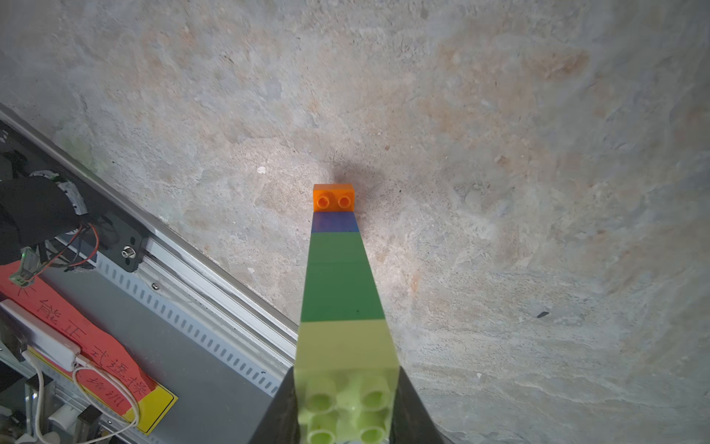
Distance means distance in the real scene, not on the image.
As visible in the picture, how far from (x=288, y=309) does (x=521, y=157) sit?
0.268 metres

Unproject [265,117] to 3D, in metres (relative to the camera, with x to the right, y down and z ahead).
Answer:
(-0.070, -0.094, 0.217)

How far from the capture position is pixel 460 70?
0.175 meters

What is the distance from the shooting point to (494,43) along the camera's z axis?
0.542 feet

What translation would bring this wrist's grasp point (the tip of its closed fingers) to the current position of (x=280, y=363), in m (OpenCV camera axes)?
(-0.087, 0.112, 0.235)

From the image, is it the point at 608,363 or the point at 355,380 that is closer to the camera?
the point at 355,380

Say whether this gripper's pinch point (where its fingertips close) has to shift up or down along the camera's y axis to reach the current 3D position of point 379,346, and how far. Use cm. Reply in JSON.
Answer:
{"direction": "up", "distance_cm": 1.7}

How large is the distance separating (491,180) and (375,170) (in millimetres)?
92

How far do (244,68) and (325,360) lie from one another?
0.730 feet

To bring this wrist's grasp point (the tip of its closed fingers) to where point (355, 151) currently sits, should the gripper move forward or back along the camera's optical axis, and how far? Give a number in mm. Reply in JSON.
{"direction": "forward", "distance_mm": 116}

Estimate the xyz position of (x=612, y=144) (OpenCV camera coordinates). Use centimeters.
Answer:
(18.5, -5.7, 17.2)

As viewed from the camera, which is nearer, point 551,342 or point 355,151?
point 355,151

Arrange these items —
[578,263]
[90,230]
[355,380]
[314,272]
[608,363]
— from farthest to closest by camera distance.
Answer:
[90,230]
[608,363]
[578,263]
[314,272]
[355,380]

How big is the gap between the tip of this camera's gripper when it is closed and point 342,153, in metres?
0.165

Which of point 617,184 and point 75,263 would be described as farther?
point 75,263

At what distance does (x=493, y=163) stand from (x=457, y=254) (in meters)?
0.078

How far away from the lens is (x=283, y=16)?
18.6 centimetres

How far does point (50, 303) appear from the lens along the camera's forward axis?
1.278 feet

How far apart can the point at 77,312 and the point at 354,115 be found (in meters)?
0.499

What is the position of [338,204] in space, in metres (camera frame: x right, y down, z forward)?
(-0.005, -0.020, 0.186)

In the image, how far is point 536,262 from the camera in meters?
0.214

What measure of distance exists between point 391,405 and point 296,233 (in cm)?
19.6

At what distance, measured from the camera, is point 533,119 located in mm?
176

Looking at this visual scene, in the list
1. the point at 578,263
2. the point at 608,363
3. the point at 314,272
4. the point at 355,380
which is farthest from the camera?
the point at 608,363

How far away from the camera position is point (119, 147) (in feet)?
0.859

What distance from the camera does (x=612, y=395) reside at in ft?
0.812

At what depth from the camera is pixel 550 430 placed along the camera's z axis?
282mm
